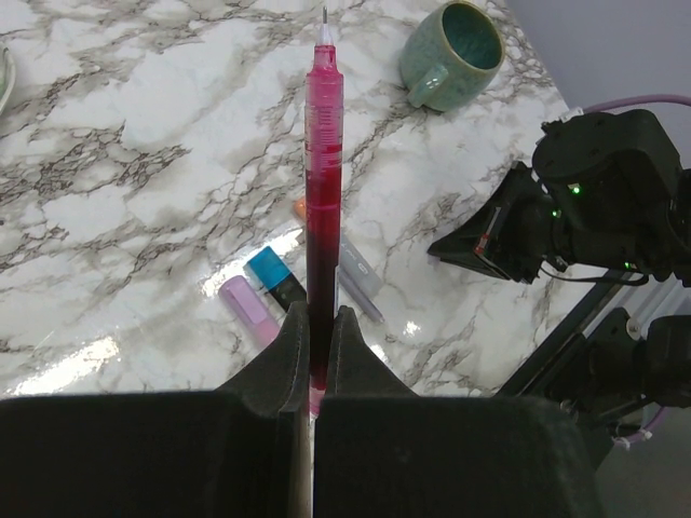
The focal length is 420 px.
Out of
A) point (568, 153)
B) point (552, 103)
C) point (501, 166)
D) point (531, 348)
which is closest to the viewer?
point (568, 153)

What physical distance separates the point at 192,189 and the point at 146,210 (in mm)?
44

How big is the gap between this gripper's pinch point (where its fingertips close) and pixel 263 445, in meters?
0.101

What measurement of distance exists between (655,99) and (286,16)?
19.95 inches

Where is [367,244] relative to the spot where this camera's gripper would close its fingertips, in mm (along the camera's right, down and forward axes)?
(26, -39, 291)

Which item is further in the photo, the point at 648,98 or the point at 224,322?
the point at 648,98

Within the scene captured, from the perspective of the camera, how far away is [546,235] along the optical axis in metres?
0.354

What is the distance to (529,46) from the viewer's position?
64.8cm

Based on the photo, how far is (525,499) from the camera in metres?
0.029

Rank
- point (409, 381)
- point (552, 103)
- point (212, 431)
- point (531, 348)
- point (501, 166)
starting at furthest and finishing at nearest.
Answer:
1. point (552, 103)
2. point (501, 166)
3. point (531, 348)
4. point (409, 381)
5. point (212, 431)

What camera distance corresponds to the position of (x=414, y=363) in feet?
1.415

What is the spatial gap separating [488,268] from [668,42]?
45.8 cm

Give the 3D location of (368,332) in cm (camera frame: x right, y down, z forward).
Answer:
(2.0, 6.8, 41.7)

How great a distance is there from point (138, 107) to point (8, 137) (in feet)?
0.330

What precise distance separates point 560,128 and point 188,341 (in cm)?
32.6

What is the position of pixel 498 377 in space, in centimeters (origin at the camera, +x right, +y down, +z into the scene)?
(16.8, 12.7, 47.2)

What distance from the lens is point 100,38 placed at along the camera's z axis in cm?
37.4

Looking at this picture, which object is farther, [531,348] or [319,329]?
[531,348]

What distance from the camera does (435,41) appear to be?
0.444 metres

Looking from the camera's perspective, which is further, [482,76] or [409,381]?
[482,76]

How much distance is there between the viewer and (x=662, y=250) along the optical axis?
29.0 centimetres

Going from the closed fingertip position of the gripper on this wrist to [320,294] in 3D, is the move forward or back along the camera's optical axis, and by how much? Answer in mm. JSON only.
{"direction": "back", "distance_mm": 26}

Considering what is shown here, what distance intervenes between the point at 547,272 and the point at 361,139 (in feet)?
0.973

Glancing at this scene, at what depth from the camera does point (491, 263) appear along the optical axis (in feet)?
1.261

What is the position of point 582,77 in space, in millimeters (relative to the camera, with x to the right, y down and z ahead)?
(371, -296, 663)

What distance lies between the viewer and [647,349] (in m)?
0.456

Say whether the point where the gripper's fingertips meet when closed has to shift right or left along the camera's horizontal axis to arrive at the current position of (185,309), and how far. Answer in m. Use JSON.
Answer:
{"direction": "left", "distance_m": 0.130}
